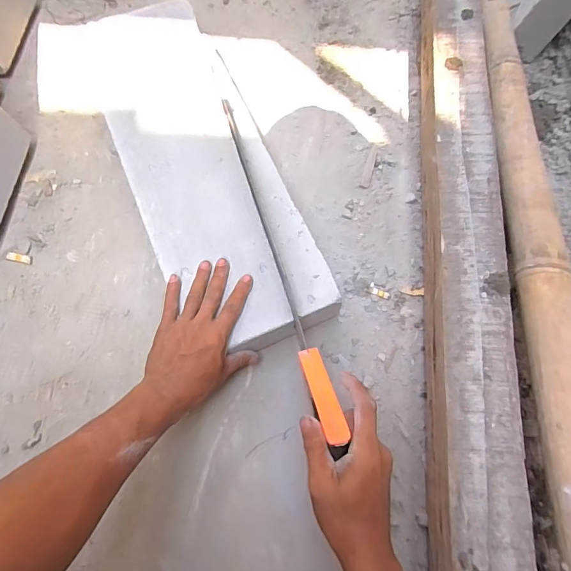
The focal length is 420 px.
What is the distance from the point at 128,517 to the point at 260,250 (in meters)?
0.370

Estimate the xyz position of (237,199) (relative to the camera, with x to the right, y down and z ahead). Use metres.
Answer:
(-0.067, -0.119, 0.580)

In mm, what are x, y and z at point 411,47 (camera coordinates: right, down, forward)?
(241, -454, 799)

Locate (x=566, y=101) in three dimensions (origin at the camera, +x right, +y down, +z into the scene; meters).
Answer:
(0.486, -0.318, 0.725)

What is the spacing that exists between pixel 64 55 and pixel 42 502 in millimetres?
767

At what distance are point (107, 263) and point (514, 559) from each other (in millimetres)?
614

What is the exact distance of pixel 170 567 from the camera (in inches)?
19.40

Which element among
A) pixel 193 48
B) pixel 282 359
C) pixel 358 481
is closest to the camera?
pixel 358 481

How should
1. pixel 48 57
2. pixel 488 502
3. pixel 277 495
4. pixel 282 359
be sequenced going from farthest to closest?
pixel 48 57
pixel 282 359
pixel 277 495
pixel 488 502

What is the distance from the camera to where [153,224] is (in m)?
0.571

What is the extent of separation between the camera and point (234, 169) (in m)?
0.597

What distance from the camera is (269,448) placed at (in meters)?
0.547

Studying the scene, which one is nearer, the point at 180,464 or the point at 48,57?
the point at 180,464

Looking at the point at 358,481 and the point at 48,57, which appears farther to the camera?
the point at 48,57

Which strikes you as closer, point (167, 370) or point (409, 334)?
point (167, 370)

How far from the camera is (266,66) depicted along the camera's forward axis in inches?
30.39

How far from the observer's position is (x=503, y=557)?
0.394 m

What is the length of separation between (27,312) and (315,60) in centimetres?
65.6

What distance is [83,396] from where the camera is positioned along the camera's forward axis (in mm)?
565

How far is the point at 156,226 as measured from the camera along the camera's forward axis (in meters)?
0.570

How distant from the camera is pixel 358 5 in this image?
2.770 ft

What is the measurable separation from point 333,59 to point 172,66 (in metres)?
0.299

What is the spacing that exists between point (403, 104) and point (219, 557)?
2.476ft
